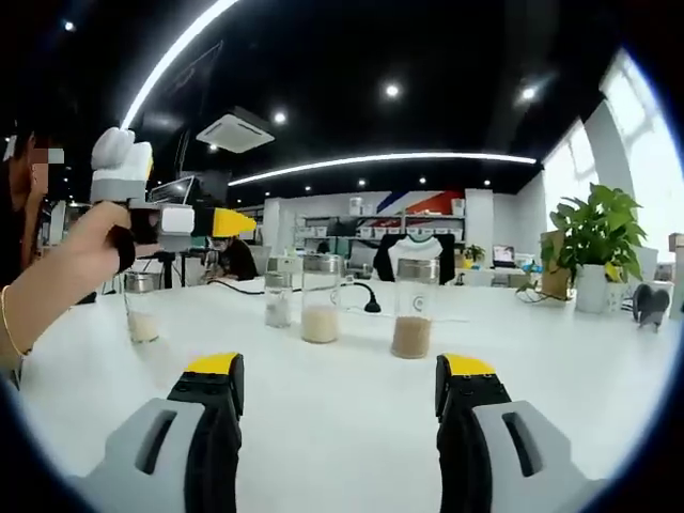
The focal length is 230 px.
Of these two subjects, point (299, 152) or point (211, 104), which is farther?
point (299, 152)

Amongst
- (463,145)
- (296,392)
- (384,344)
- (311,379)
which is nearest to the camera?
(296,392)

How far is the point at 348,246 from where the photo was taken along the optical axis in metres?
4.46

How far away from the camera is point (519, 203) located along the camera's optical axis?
146.97 inches

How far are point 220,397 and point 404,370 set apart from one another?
0.21m

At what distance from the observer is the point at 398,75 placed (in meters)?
1.90

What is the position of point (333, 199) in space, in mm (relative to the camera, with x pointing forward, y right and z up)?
(5625, -128, 1459)

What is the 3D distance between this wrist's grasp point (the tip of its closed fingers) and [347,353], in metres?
0.16

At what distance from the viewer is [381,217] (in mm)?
5244

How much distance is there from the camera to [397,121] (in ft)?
9.49

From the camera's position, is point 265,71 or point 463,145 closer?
point 265,71

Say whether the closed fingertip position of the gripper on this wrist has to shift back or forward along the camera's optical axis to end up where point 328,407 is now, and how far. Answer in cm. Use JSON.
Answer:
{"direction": "forward", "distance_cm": 2.7}

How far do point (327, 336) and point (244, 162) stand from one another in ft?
16.39

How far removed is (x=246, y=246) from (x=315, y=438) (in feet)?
7.17

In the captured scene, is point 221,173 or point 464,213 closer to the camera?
point 221,173

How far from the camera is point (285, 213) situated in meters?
5.58

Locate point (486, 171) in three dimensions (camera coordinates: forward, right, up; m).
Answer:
(3.892, 3.222, 1.855)

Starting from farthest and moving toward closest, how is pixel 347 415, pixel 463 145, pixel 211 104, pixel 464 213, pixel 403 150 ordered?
pixel 464 213 > pixel 403 150 > pixel 463 145 > pixel 211 104 > pixel 347 415

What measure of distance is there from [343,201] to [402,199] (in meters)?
1.48

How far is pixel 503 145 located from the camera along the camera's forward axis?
2827 millimetres

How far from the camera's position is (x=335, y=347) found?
28.5cm

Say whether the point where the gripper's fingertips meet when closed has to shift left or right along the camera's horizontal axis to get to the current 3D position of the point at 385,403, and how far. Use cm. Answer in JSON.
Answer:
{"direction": "right", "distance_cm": 2.8}

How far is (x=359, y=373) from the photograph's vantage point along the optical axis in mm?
216

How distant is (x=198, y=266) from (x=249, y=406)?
2296mm

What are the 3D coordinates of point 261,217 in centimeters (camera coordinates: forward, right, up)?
(541.5, -196.3, 98.8)

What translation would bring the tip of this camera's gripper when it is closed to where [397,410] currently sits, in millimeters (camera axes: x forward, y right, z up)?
(22, 37, -72)

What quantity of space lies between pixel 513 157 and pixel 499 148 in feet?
1.53
